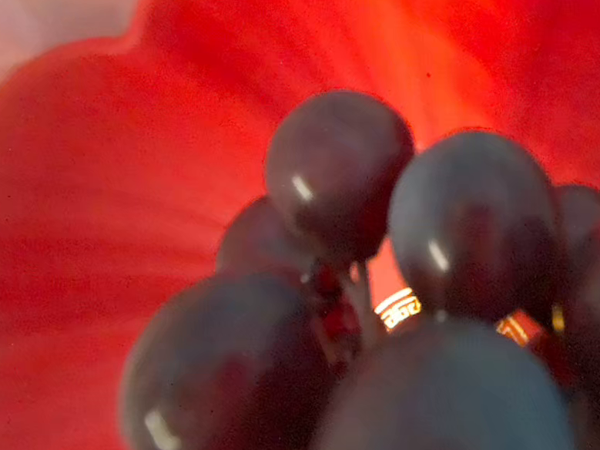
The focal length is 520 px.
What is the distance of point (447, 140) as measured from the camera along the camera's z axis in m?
0.074

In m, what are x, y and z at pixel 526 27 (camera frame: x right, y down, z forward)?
(0.049, -0.039, 0.100)

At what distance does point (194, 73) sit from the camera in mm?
131

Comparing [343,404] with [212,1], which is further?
[212,1]

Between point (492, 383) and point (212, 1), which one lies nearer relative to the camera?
point (492, 383)

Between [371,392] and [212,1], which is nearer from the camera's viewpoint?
[371,392]

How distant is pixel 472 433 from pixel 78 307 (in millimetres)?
131

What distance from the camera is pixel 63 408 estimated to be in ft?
0.532

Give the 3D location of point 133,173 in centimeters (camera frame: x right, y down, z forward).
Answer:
(-4.1, -1.4, 14.9)

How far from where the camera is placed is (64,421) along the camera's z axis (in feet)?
0.532

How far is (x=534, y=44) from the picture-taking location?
0.340 ft

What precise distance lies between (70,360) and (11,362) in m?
0.013

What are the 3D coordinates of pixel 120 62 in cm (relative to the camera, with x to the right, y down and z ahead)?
(-3.9, -3.6, 12.8)

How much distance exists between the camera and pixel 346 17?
11.7cm

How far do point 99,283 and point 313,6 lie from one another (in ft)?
0.302

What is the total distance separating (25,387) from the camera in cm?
16.2

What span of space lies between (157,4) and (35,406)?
102mm

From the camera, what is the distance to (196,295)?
0.257 feet

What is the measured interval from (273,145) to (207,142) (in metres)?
0.057

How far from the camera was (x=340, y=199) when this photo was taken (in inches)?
3.34
